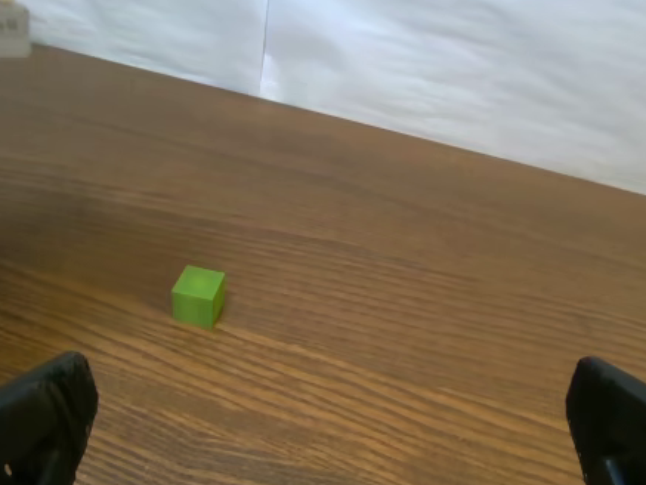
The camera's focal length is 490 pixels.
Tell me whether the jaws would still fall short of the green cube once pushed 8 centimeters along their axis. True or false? true
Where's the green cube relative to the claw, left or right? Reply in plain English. The green cube? left.
